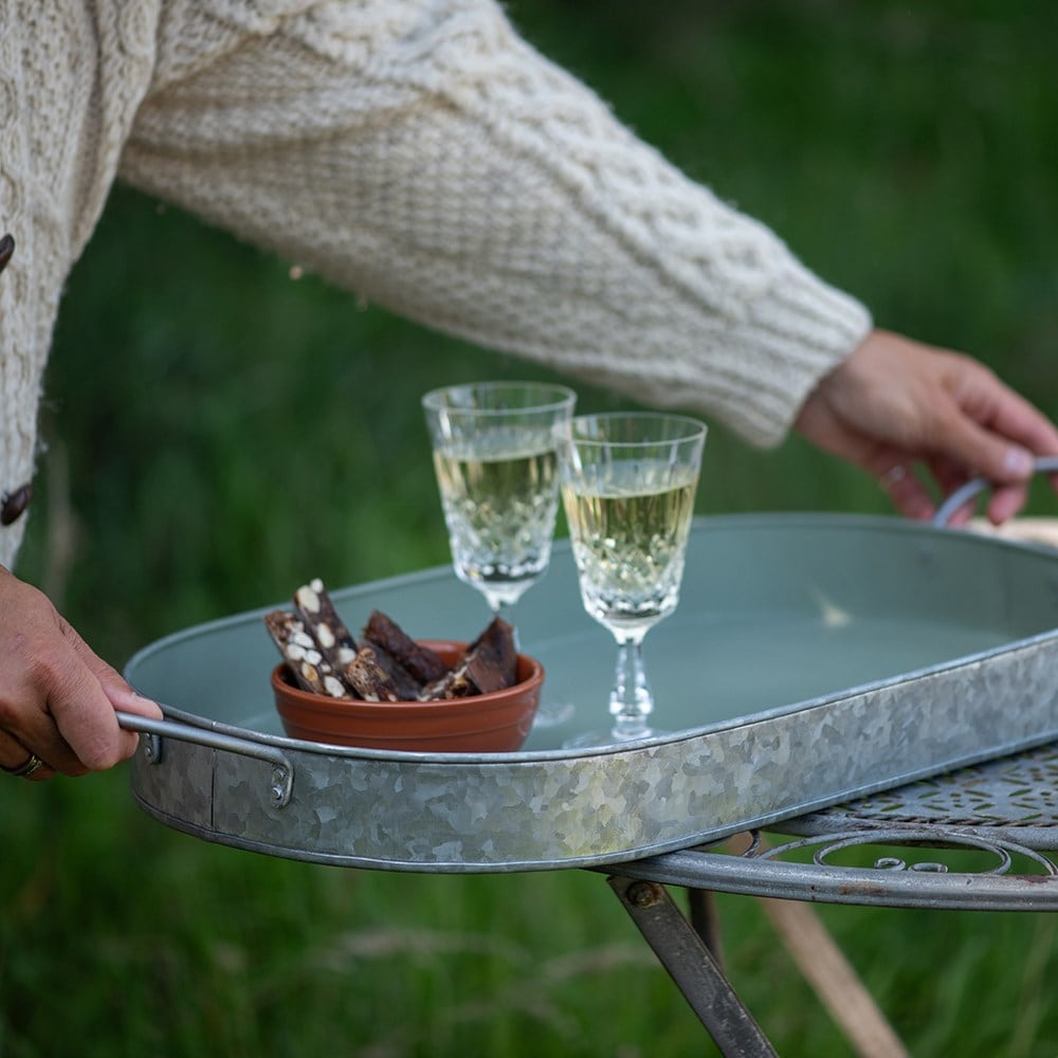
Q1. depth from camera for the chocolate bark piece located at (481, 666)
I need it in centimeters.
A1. 109.7

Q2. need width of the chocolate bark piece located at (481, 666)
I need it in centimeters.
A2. 2.5

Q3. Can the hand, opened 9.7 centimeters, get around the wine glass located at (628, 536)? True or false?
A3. true

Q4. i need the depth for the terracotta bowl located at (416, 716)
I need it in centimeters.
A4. 106.8

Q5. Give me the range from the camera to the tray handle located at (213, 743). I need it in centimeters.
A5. 101.5

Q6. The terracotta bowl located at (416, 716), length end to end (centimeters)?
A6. 11.4

